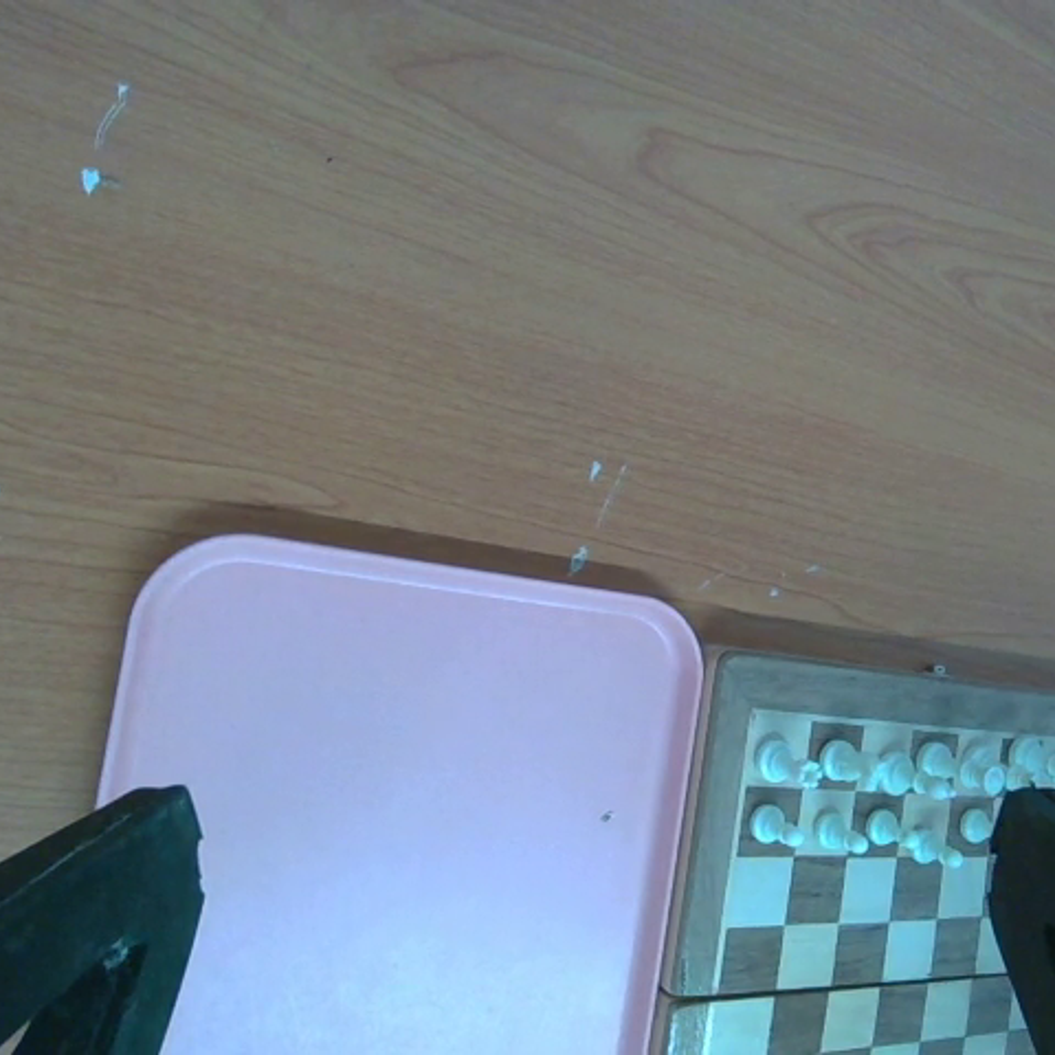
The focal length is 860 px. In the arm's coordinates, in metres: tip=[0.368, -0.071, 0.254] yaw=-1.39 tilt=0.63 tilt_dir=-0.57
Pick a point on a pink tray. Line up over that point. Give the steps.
Pink tray: at (434, 759)
Going straight down, the gripper lands at: (305, 638)
Error right in the image ≈ 0.048 m
Error up in the image ≈ -0.049 m
Image right, in the arm's axes = (cos(yaw), sin(yaw)) = (cos(-1.39), sin(-1.39)) = (0.180, -0.984)
Image up, in the arm's axes = (-sin(yaw), cos(yaw)) = (0.984, 0.180)
Move = error right × image right + error up × image up = 0.048 × (0.180, -0.984) + (-0.049) × (0.984, 0.180) = (-0.040, -0.056) m
Goal = tip + move = (0.368, -0.071) + (-0.040, -0.056) = (0.328, -0.127) m
Length of the move = √((-0.040)² + (-0.056)²) = 0.069 m
Lined up already (within 0.02 m)? 0.069 ≥ 0.02, so no
